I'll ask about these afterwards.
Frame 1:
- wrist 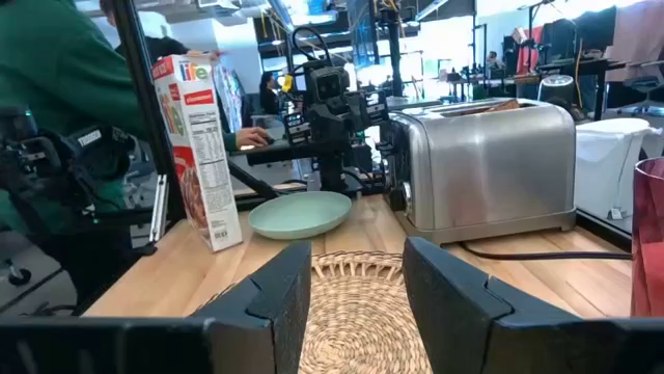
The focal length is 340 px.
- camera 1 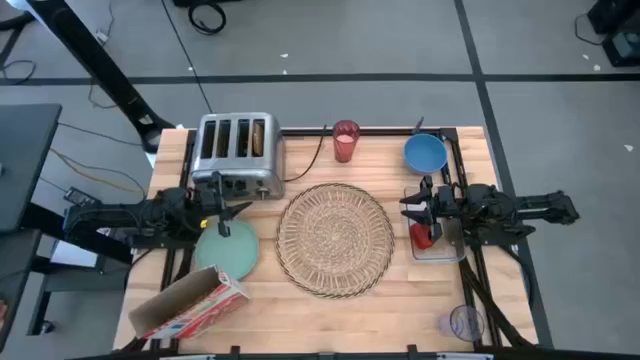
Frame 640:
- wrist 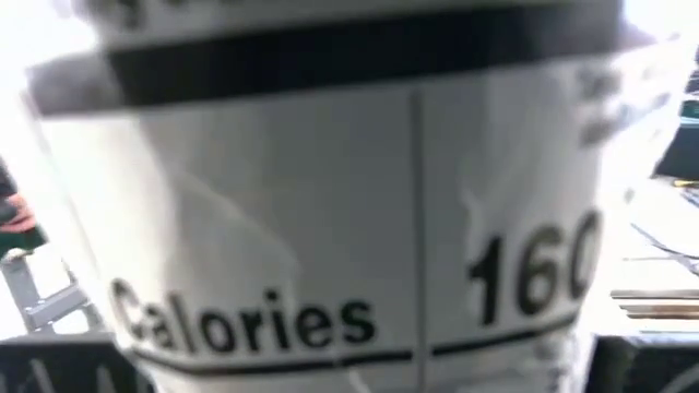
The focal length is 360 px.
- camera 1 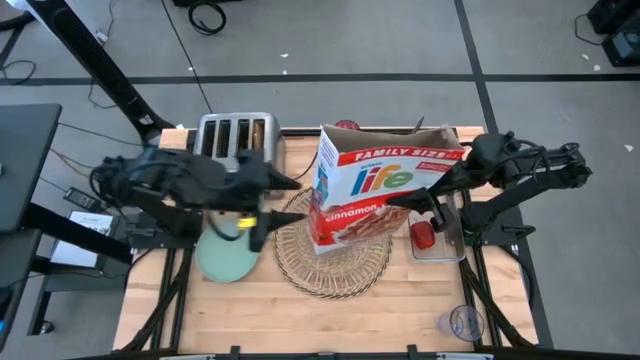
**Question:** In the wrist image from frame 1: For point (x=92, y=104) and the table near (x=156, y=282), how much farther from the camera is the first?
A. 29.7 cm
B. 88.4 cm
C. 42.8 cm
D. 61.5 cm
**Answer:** A. 29.7 cm

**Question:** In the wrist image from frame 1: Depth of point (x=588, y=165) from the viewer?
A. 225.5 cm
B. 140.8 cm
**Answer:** A. 225.5 cm

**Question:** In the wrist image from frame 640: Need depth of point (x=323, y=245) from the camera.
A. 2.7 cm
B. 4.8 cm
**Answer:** B. 4.8 cm

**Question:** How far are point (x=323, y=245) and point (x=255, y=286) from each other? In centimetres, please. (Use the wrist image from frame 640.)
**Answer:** 1.1 cm.

